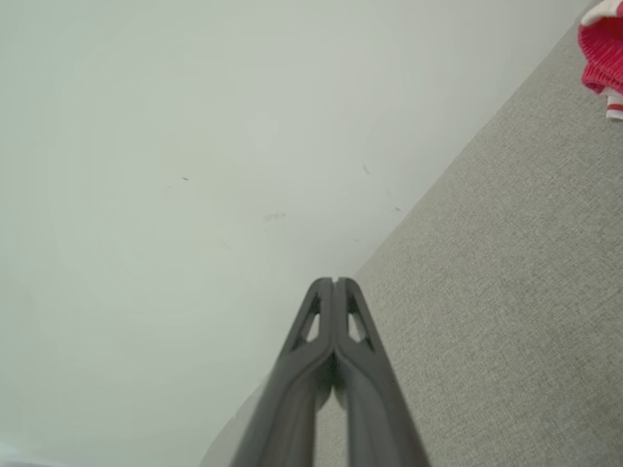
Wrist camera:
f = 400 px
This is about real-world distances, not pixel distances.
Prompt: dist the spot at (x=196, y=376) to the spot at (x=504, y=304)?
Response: Somewhere around 62.5 centimetres.

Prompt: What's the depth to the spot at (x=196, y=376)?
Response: About 71.6 centimetres.

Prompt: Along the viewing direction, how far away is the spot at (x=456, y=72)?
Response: Looks like 45.9 centimetres.

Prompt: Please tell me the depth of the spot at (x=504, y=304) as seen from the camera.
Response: It's 21.8 centimetres away.

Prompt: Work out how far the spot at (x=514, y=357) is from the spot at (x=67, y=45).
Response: It comes to 55.2 centimetres.

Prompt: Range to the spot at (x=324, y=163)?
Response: Approximately 51.3 centimetres.

